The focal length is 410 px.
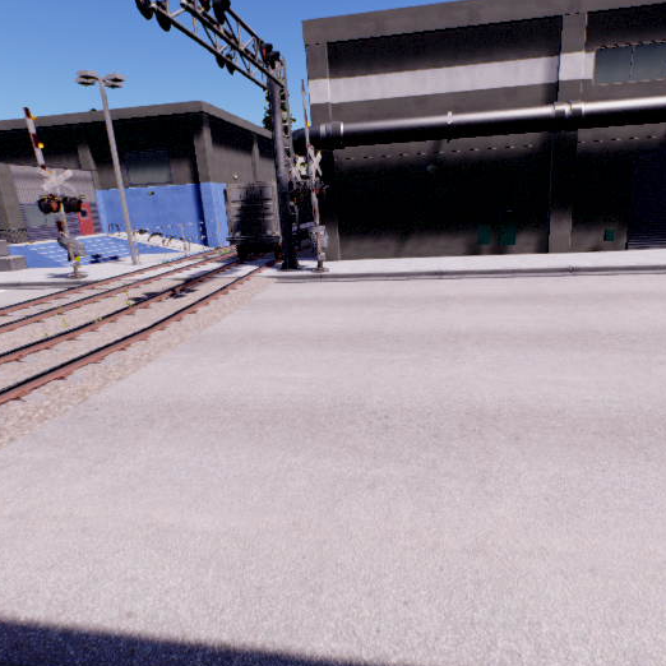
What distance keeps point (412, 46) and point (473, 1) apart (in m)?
2.92

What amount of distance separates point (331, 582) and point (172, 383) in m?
5.51

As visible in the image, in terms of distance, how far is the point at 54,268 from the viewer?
25.0 m

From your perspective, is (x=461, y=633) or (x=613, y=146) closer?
(x=461, y=633)

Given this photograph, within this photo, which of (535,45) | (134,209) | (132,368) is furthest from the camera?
(134,209)

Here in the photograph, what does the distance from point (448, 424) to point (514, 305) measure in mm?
7085

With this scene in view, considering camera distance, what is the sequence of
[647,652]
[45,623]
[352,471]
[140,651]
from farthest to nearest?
1. [352,471]
2. [45,623]
3. [140,651]
4. [647,652]

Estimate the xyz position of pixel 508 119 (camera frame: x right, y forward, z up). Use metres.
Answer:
(7.35, 16.11, 8.96)

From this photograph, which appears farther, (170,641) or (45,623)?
(45,623)

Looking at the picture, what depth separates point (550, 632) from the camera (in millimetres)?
3184

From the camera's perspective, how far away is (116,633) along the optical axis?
3.54 meters

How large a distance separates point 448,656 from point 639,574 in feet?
6.11

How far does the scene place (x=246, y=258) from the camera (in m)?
23.0

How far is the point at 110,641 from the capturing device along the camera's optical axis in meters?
3.48

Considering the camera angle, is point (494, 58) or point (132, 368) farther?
point (494, 58)

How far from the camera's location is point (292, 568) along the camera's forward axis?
3.95 m

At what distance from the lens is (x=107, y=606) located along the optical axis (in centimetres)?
377

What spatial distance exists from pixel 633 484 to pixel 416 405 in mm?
2938

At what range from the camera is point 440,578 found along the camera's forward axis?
3.70m

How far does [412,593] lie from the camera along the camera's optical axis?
359cm

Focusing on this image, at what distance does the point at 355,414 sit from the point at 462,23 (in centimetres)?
1828

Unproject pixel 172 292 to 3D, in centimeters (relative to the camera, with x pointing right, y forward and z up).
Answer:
(-600, 1565, 157)

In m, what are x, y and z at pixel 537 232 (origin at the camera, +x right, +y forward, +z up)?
(9.77, 18.65, 4.80)
